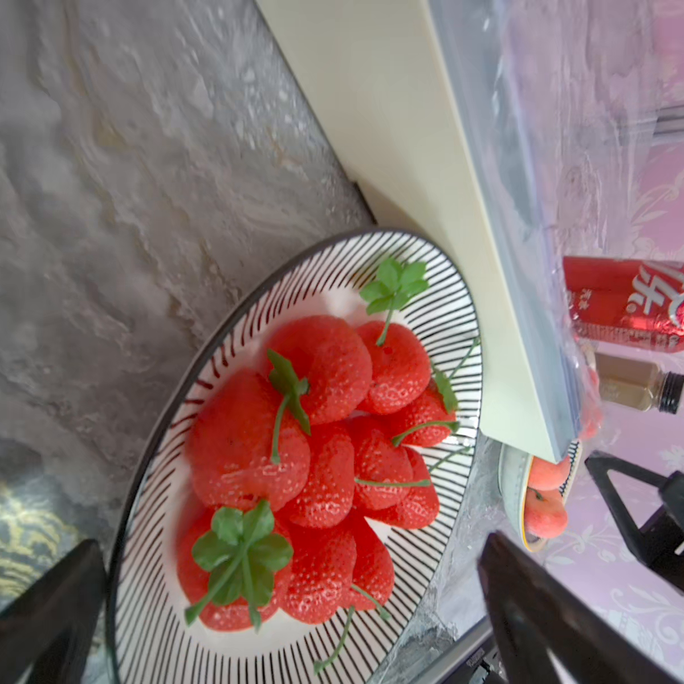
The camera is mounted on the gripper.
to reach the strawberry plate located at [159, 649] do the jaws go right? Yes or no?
No
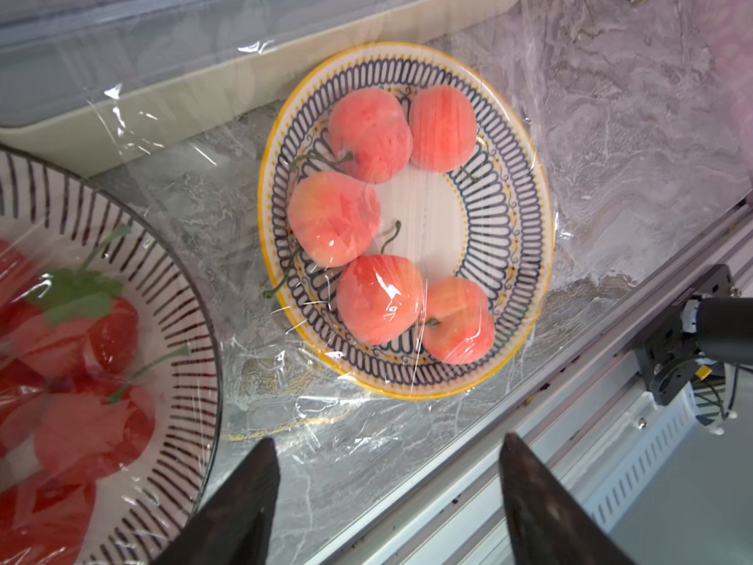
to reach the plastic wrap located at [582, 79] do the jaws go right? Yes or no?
Yes
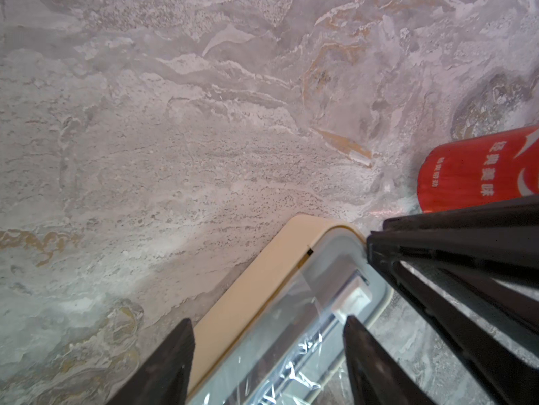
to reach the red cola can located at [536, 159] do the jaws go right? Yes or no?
Yes
